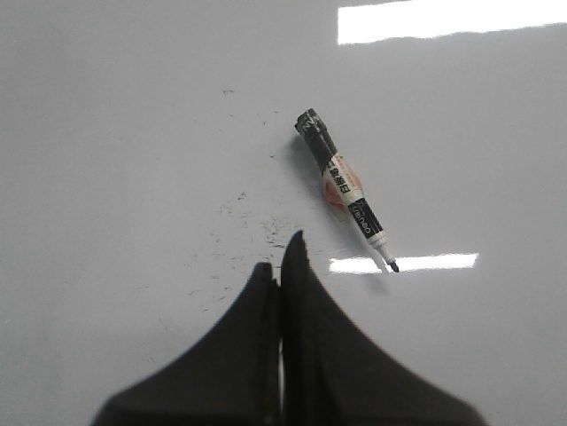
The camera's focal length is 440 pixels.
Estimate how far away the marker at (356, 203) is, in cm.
33.1
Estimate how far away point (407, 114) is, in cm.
36.0
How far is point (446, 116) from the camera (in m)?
0.36
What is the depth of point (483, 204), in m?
0.34
